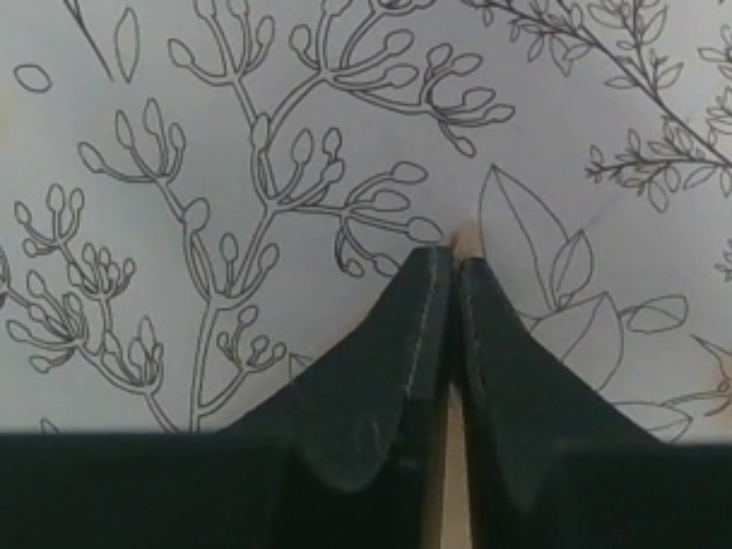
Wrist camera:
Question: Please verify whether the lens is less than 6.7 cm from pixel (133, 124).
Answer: nope

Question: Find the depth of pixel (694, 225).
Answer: roughly 14.6 cm

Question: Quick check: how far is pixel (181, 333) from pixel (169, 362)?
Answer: roughly 0.6 cm

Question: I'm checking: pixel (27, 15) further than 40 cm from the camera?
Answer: nope

